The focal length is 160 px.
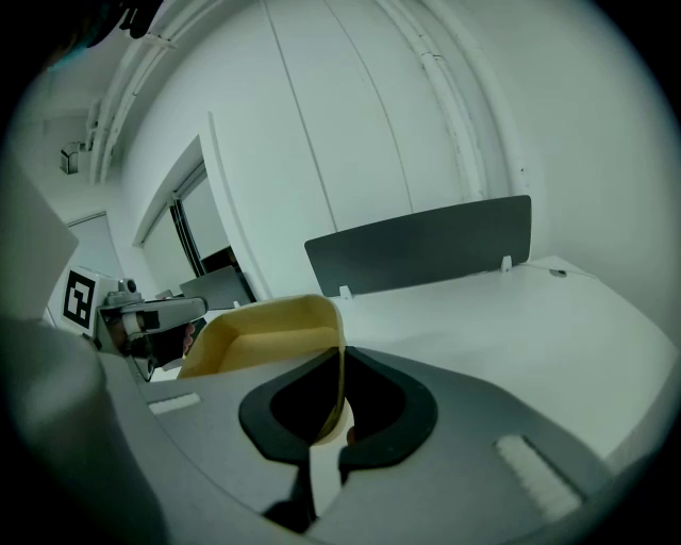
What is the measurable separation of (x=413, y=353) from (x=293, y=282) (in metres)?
0.619

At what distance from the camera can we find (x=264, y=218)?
0.672m

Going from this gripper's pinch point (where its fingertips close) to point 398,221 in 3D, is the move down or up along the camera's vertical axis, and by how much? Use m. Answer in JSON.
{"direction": "up", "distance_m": 0.196}

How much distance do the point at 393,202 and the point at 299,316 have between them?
542 millimetres

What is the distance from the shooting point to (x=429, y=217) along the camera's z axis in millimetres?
426

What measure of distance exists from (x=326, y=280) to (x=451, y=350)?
0.447 meters

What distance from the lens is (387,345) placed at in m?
0.356

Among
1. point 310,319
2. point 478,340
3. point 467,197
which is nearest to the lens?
point 310,319

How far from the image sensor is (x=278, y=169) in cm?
57.6

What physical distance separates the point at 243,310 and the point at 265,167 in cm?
67.5

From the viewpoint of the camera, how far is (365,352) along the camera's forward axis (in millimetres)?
97

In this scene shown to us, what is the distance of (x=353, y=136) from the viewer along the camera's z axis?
18.97 inches

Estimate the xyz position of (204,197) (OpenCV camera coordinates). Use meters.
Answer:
(-0.990, -0.523, 0.890)

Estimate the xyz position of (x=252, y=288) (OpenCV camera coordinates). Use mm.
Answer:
(-486, 104, 805)

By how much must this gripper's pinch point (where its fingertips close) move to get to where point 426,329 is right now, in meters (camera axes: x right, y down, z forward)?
(0.217, 0.096, 0.254)

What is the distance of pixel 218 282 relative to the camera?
75.8cm

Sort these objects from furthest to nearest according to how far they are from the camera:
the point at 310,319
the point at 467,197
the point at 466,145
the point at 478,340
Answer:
the point at 467,197 → the point at 466,145 → the point at 478,340 → the point at 310,319

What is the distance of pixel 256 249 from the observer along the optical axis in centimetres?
74.2

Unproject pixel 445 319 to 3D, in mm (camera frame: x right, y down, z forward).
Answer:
(266, 129, 363)

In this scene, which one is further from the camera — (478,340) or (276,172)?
(276,172)

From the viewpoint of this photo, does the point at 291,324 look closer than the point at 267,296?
Yes

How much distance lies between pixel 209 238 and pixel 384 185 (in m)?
1.270

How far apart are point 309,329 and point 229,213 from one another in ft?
2.658

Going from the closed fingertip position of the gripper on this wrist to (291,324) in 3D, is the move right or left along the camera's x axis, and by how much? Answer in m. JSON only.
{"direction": "left", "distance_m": 0.045}

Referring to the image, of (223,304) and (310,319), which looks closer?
(310,319)

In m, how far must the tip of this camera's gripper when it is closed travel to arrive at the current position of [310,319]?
0.051

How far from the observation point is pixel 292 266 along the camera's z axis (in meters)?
0.737
